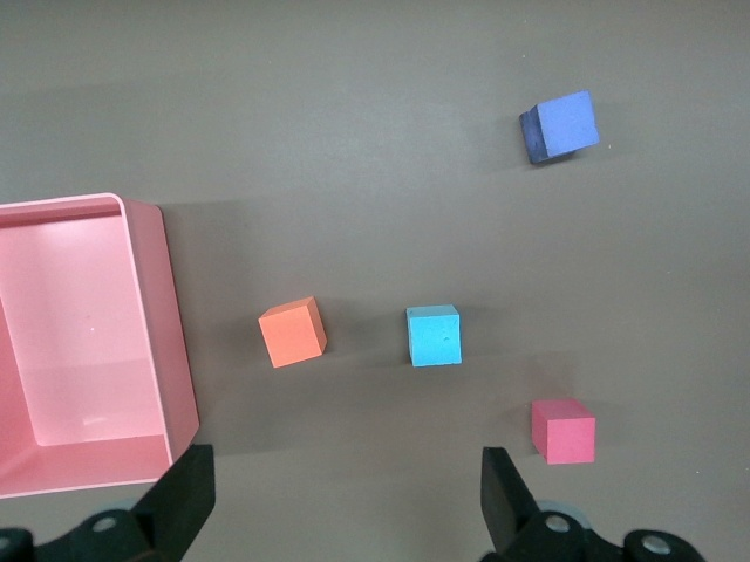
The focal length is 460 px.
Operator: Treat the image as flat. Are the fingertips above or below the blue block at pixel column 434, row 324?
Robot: below
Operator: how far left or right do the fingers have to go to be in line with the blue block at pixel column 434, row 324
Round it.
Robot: 7 cm to the right
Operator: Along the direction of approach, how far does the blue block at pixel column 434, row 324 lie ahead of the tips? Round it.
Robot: 36 cm
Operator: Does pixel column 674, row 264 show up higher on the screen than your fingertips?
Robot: yes
